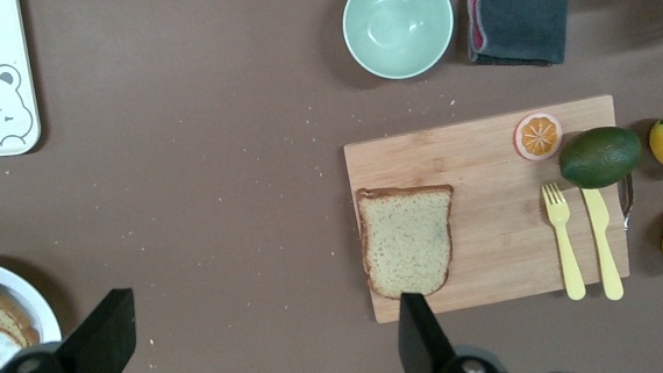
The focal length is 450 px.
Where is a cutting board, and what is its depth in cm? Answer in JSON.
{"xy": [505, 253], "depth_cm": 56.7}
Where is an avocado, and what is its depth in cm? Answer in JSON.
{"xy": [601, 155], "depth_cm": 48.7}
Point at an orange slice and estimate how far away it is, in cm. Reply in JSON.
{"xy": [539, 131], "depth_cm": 53.9}
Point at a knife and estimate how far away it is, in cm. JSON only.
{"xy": [593, 200], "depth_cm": 55.0}
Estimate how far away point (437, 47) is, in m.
0.499
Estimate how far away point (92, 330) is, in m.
0.121
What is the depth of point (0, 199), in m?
0.578
